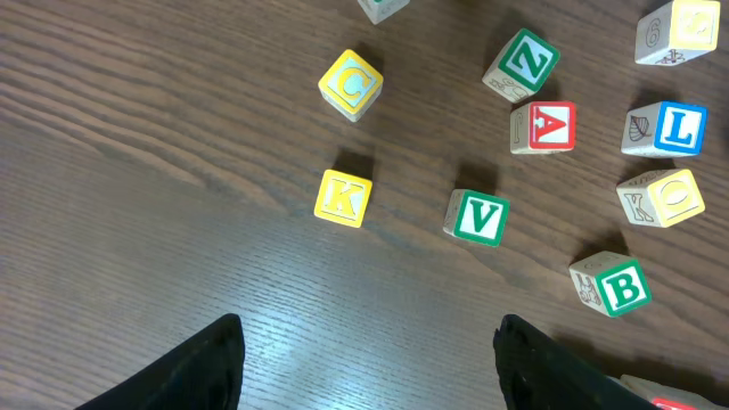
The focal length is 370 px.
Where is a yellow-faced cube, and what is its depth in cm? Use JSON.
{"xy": [345, 189], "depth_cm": 22.6}
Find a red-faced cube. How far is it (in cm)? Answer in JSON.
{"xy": [545, 120], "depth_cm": 22.6}
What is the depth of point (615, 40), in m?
0.25
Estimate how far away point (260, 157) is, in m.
0.25
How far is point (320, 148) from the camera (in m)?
0.25
